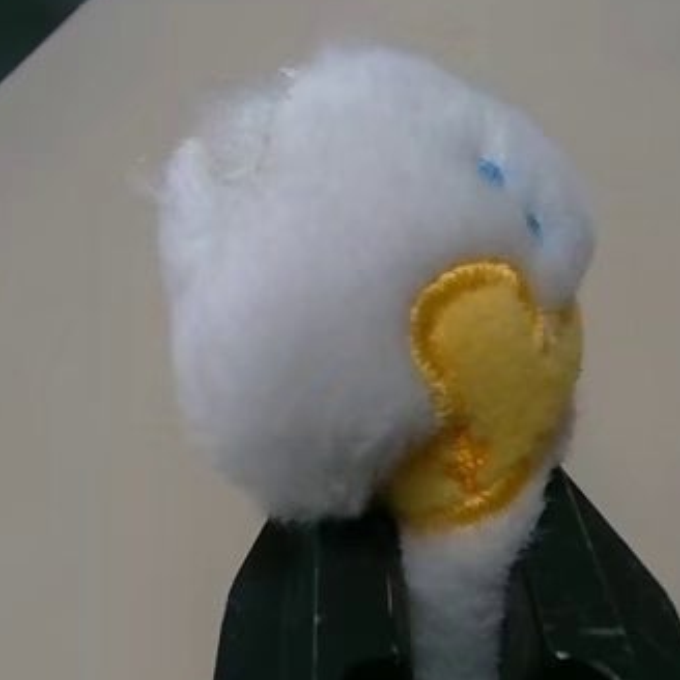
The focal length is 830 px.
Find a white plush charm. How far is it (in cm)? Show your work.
Location: (378, 233)
Edge pixels: (179, 384), (567, 425)
Size in pixels = sqrt((567 - 179)^2 + (425 - 384)^2) = 390 px
Actual size ≈ 3.2 cm
Distance from the camera = focal length * actual size / size in pixels = 830 * 3.2 / 390 = 6.8 cm
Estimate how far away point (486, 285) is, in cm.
6.6
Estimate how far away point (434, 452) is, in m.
0.07
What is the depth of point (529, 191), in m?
0.07
